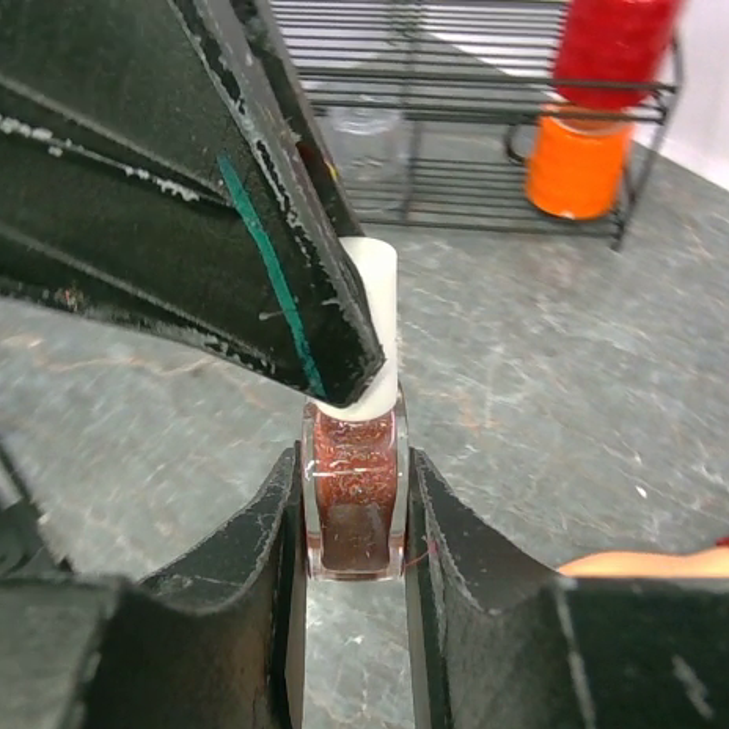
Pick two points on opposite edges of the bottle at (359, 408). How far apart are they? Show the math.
Actual span ~ 1.9 cm
Edges: (305, 408), (404, 408)
Span in pixels = 404 - 305 = 99 px
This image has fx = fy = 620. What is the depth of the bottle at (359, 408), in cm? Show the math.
Depth = focal length * actual span / span in pixels = 620 * 1.9 / 99 = 11.9 cm
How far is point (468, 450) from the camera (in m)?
0.479
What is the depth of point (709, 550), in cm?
39.5
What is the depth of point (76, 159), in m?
0.084
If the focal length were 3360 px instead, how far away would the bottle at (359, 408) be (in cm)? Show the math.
Depth = focal length * actual span / span in pixels = 3360 * 1.9 / 99 = 64.5 cm
